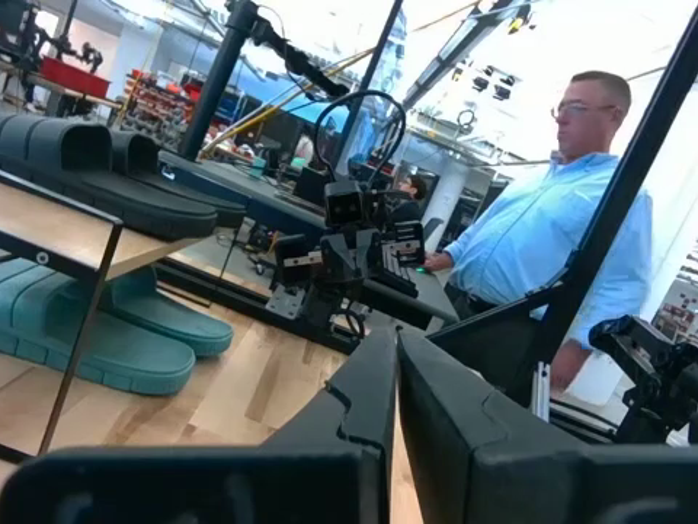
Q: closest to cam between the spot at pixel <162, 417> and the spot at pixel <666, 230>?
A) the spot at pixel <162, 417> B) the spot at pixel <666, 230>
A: A
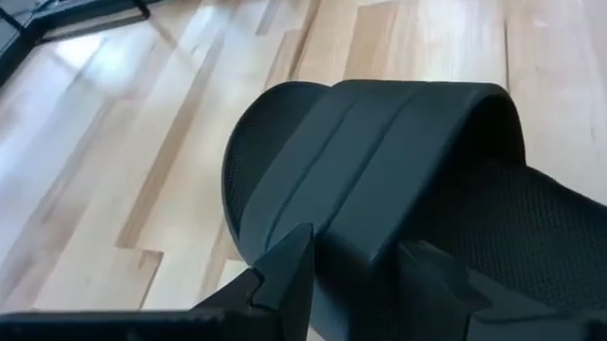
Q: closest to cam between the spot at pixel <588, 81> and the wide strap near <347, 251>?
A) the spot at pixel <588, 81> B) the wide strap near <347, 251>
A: B
